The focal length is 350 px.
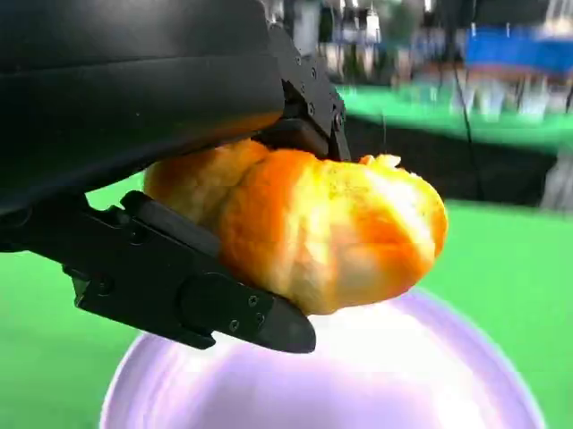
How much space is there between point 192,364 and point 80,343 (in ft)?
0.258

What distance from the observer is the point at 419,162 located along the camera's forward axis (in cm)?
87.6

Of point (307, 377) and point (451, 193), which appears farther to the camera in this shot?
point (451, 193)

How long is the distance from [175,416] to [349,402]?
0.090 m

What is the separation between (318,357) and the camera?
21.5cm

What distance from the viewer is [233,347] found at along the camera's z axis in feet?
0.723

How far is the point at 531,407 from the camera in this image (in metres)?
0.171

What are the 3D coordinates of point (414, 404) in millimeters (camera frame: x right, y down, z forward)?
(65, 101, 186)

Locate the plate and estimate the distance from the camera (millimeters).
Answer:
[421, 384], 198 millimeters

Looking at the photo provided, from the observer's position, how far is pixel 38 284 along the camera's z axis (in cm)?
27.9

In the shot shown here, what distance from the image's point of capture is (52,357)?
0.210 metres

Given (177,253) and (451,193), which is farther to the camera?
(451,193)

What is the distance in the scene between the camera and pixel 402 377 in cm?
20.2

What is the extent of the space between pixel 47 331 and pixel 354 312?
20.7 cm

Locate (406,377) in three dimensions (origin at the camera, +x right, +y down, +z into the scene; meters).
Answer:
(0.066, 0.094, 0.202)

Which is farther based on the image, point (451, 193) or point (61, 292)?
point (451, 193)

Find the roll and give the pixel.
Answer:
(330, 227)

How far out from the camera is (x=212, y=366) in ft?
0.669
